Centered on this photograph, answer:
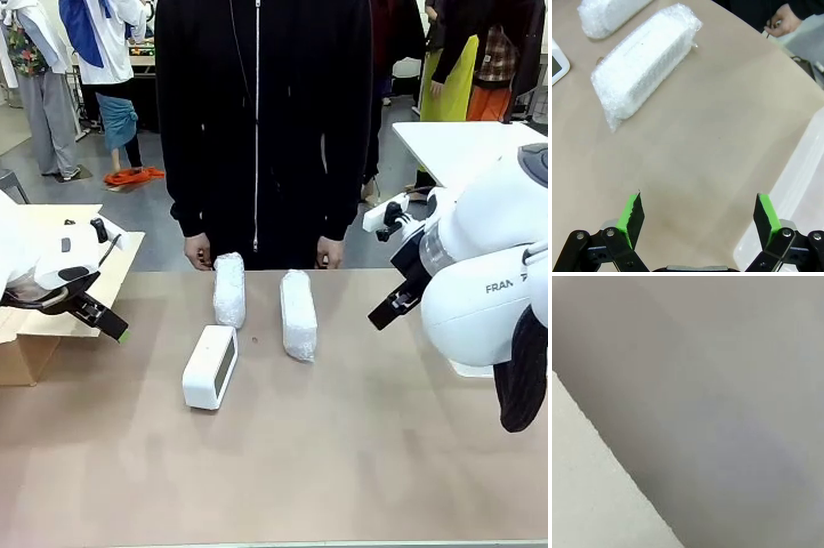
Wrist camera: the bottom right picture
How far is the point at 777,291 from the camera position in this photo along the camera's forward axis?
0.862 feet

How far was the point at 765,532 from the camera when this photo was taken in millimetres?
240

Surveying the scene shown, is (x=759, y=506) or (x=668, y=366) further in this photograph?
(x=668, y=366)

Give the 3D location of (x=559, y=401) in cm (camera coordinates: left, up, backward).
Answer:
(4.4, 0.4, -15.2)

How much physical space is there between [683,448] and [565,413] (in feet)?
0.380

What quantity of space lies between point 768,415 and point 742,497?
0.159 ft

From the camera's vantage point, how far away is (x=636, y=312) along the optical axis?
27.9 cm

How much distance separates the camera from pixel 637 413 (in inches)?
10.50

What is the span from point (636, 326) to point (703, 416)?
0.072 m

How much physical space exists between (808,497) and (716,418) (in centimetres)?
6.8

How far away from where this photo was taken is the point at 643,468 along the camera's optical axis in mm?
260

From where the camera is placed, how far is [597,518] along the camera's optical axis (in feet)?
0.469

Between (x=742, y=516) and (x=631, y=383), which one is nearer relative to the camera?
(x=742, y=516)

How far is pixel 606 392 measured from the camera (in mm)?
273

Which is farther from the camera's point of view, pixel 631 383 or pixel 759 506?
pixel 631 383

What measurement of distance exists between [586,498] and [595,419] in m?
0.131

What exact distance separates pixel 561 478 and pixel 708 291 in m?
0.166

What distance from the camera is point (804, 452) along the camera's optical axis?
243mm

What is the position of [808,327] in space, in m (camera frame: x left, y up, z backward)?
(-0.070, 0.050, -0.255)

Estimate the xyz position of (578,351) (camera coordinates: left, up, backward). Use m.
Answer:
(0.070, 0.039, -0.282)

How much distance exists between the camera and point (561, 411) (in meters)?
0.151
